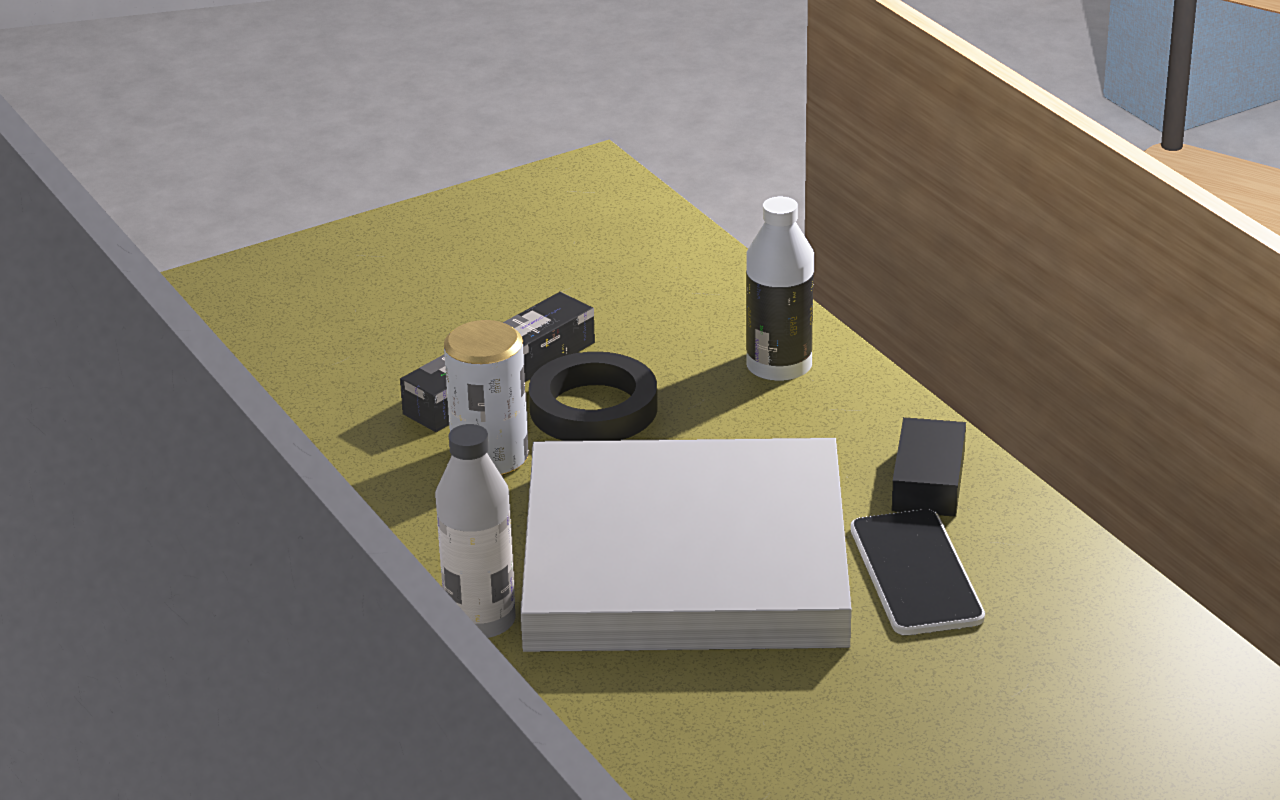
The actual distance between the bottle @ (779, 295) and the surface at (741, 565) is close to 0.33 meters.
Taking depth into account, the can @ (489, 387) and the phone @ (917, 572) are 0.39 meters apart.
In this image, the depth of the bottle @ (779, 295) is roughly 2.45 meters.
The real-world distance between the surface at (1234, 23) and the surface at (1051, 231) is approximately 2.03 meters.
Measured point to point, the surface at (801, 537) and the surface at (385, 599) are 0.80 meters apart.
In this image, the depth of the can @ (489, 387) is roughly 2.32 meters.
